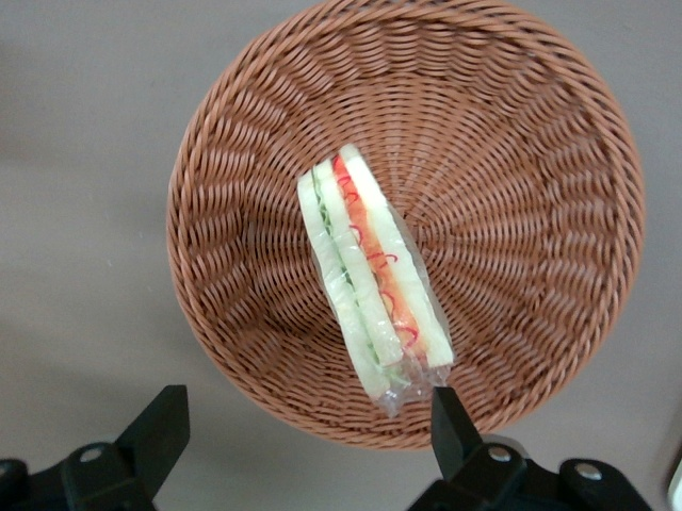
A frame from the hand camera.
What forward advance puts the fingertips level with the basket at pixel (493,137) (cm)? That'd be 13.2 centimetres.
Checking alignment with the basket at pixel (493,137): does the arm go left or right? Right, judging by the image.
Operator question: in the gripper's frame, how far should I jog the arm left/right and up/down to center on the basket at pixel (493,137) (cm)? Shift 11.3 centimetres right and 11.5 centimetres up.
